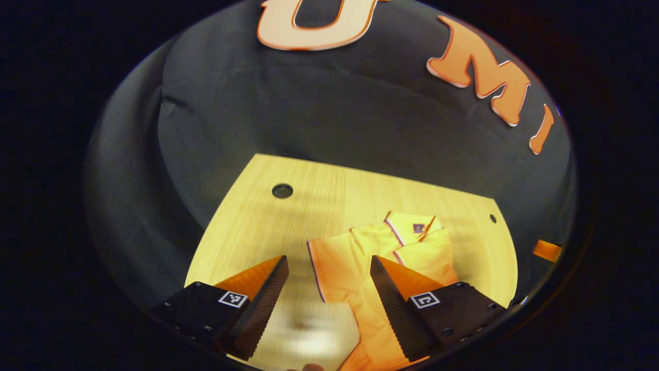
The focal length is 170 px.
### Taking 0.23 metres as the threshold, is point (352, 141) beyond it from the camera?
Yes

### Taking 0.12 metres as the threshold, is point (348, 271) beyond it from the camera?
Yes

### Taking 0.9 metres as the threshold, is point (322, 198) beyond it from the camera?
No

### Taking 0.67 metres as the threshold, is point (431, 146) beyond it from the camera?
No

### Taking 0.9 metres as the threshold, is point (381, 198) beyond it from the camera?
No

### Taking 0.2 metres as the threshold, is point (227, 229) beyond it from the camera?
Yes

